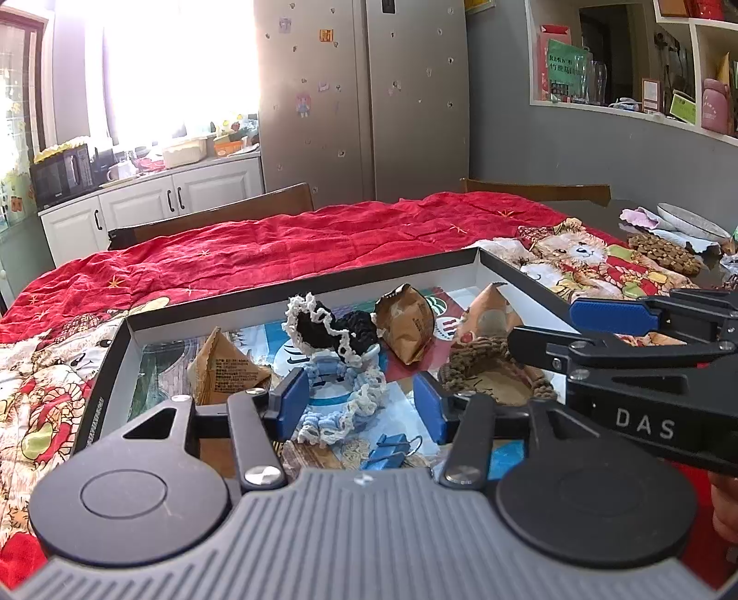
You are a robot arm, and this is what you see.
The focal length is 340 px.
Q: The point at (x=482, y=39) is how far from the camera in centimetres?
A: 116
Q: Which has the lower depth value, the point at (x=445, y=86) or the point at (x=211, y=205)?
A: point at (x=445, y=86)
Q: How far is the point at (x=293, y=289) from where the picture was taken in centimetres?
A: 27
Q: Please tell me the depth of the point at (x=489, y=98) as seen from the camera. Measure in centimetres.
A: 126
